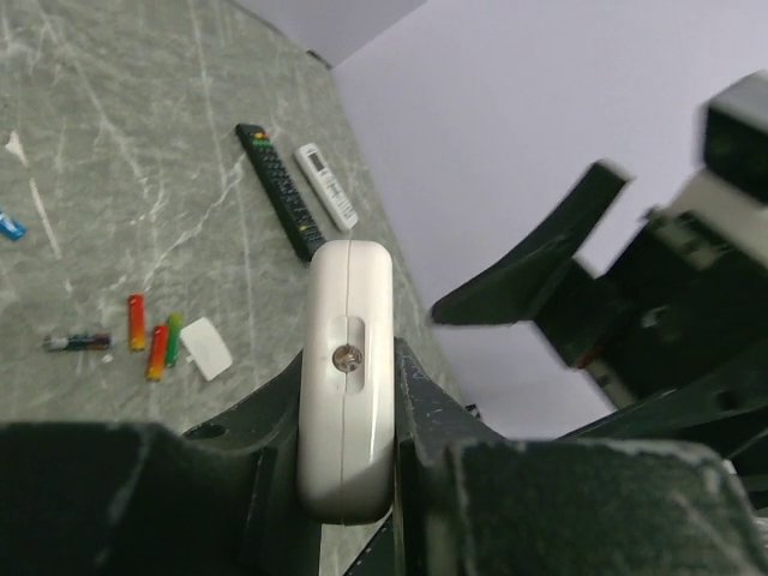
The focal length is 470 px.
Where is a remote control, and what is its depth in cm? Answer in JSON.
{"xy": [310, 161], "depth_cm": 65.0}
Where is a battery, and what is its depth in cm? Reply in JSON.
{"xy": [76, 341], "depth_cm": 30.4}
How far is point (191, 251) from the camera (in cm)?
43.0
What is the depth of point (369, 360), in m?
0.08
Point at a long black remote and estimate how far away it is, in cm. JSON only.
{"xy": [303, 231], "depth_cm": 56.2}
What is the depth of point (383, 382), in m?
0.08
